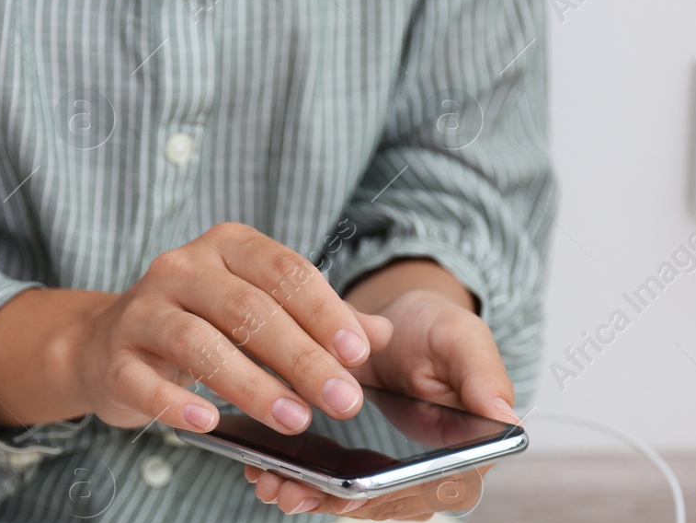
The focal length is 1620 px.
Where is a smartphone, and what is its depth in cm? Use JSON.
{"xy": [368, 445], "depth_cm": 57.2}
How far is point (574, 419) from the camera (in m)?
0.924
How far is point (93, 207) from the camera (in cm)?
70.2
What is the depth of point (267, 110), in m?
0.715
